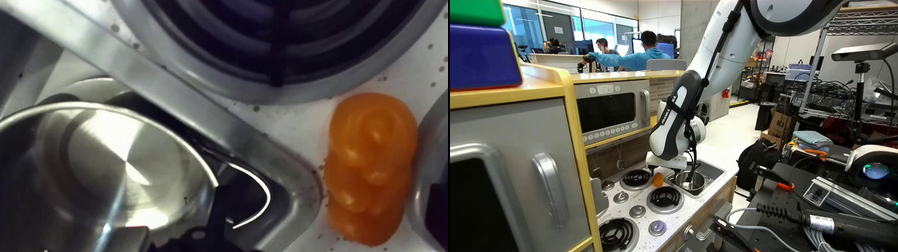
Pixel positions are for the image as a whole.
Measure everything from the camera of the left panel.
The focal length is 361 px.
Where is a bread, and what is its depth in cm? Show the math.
Pixel: (369, 169)
Endpoints: (324, 164), (411, 174)
Size in pixels = √((411 - 324)² + (174 - 164)²) = 88 px
Actual size ≈ 3.7 cm
Depth = focal length × actual size / size in pixels = 361 × 3.7 / 88 = 15.2 cm
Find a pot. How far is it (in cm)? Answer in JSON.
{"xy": [88, 186], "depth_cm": 23.8}
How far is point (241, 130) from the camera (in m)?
0.156
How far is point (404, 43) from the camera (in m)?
0.135
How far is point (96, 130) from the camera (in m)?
0.219
